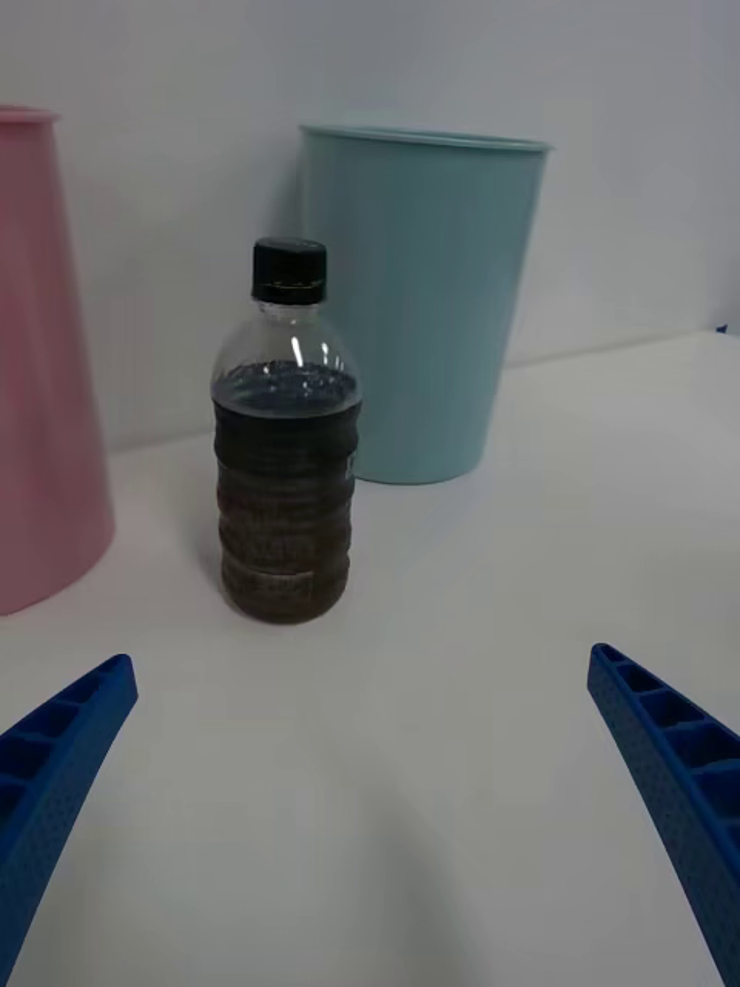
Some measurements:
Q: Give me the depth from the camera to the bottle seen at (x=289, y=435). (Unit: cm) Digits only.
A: 25.8
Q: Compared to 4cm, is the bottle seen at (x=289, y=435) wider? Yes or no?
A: Yes.
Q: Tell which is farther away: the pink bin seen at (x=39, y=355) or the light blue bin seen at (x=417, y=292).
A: light blue bin
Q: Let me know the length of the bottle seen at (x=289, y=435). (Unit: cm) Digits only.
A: 18.4
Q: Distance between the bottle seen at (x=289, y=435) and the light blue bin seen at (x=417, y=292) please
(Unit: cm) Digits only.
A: 16.4
